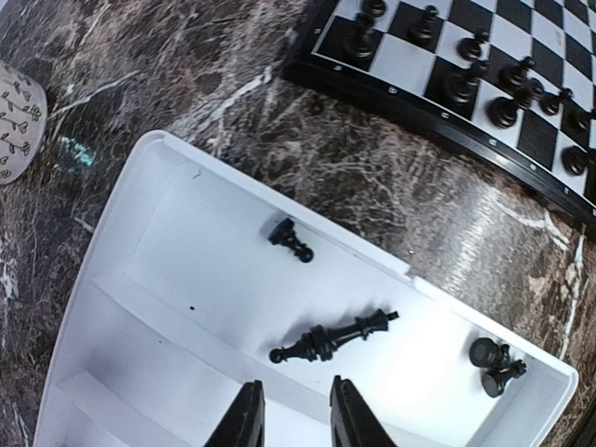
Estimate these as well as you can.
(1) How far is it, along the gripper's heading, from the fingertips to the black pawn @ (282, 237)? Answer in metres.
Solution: 0.077 metres
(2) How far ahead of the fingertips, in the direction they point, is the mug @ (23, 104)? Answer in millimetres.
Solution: 110 millimetres
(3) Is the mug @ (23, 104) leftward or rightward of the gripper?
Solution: left
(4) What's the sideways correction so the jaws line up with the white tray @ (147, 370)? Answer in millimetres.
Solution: left by 90 millimetres
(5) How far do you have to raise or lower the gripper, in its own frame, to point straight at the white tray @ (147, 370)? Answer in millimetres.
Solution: down by 62 millimetres
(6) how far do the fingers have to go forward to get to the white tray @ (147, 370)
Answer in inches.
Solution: 2.2 inches
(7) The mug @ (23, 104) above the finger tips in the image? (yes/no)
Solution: yes
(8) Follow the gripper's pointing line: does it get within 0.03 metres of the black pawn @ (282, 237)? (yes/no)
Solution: yes
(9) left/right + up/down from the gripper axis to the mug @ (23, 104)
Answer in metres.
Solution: left by 0.184 metres, then up by 0.099 metres
